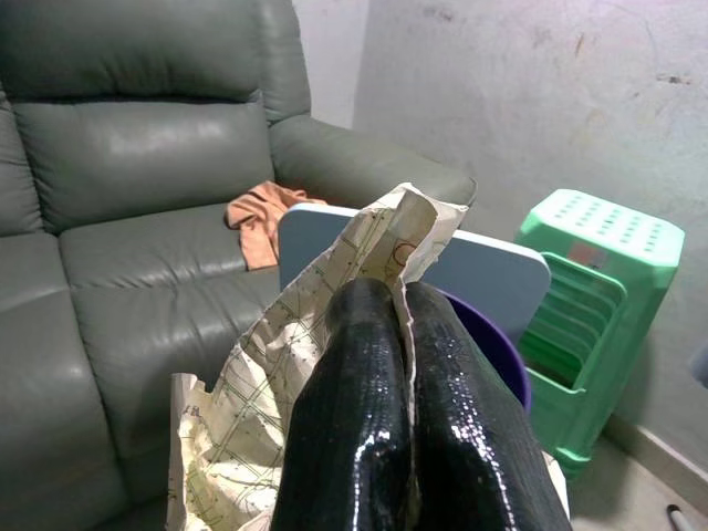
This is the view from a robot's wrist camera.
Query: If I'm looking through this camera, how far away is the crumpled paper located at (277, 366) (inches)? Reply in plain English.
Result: Looking through the camera, the crumpled paper located at (277, 366) is about 5.0 inches away.
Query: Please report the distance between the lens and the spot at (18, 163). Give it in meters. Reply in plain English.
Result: The spot at (18, 163) appears at a camera distance of 0.866 meters.
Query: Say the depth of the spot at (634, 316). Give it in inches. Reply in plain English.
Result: The spot at (634, 316) is at a depth of 31.2 inches.
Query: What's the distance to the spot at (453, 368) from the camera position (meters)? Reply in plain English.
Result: The camera sees the spot at (453, 368) at a depth of 0.065 meters.
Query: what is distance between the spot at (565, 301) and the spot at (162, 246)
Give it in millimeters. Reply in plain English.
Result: In the real scene, the spot at (565, 301) and the spot at (162, 246) are separated by 766 millimeters, point to point.
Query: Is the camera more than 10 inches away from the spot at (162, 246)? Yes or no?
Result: yes
